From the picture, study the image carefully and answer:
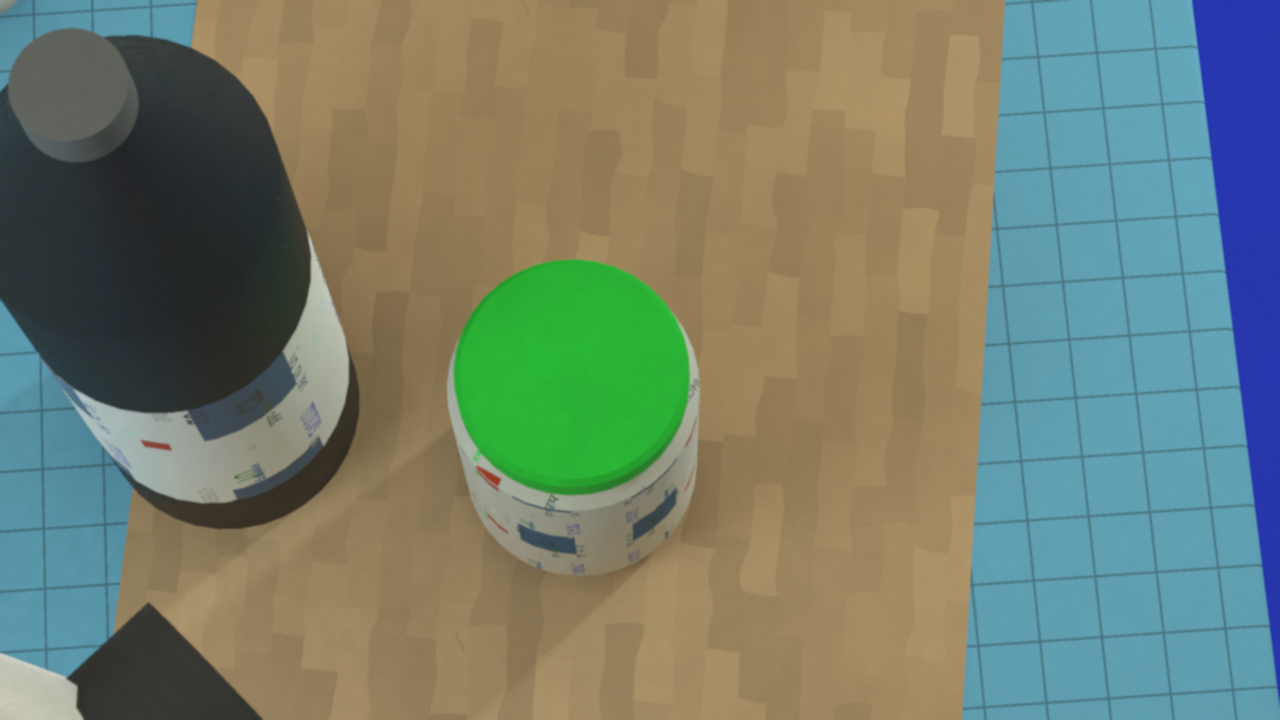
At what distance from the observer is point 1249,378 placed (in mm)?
1967

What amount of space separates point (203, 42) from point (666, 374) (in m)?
0.258

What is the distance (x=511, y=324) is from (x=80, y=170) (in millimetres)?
195

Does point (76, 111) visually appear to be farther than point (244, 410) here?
No

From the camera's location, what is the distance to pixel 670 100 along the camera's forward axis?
1123mm

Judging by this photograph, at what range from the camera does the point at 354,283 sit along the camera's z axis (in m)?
1.106

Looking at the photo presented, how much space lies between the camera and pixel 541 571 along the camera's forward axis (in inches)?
42.44

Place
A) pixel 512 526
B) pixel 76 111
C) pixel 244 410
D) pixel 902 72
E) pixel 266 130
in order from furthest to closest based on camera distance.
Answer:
1. pixel 902 72
2. pixel 512 526
3. pixel 244 410
4. pixel 266 130
5. pixel 76 111

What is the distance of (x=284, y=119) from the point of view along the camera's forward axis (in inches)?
44.19

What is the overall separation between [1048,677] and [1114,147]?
190 millimetres

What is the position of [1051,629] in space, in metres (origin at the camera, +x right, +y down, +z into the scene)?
(0.138, 0.090, 1.072)

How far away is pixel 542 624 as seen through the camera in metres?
1.073

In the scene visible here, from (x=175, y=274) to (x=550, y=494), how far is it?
0.172 metres

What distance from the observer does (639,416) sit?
0.964 meters

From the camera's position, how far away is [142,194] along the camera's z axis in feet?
2.708

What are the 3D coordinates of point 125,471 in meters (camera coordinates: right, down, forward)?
(-0.168, 0.037, 1.046)

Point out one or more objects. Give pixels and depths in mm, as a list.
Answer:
- jar (576,416): 964 mm

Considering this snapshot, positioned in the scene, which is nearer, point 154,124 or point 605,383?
point 154,124
